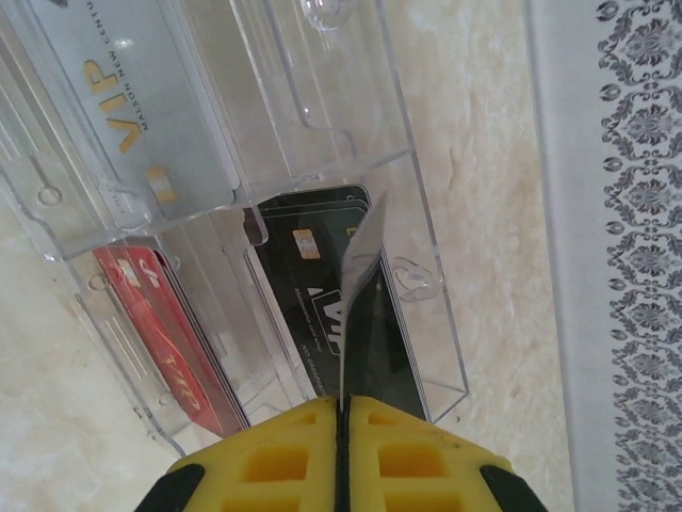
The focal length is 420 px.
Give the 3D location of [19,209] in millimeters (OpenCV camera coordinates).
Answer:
(-116, -18, 149)

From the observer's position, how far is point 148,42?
112mm

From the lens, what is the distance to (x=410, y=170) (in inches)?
10.55

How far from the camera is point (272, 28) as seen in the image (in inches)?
7.83

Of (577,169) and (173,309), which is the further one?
(577,169)

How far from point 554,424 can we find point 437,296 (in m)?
0.27

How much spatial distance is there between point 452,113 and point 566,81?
140 mm

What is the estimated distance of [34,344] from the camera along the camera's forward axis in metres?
0.16

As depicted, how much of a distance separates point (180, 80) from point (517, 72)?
0.29 metres

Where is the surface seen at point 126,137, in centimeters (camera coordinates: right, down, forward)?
(-6.5, -3.8, 12.6)

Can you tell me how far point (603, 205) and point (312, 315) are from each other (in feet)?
1.11

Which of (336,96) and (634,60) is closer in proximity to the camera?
(336,96)

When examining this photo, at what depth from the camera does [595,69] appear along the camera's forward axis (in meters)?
0.34

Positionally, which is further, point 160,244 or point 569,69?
point 569,69

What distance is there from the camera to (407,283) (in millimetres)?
280

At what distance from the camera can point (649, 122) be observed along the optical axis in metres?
0.32

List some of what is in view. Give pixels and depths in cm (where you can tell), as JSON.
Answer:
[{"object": "black card", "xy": [305, 287], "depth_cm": 15.1}, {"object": "clear tray", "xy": [426, 320]}, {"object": "thin dark card", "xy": [359, 287]}, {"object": "whitish card", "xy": [137, 117], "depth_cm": 12.4}, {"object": "red card", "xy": [160, 331], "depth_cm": 15.7}]

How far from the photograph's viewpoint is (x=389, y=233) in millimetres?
264
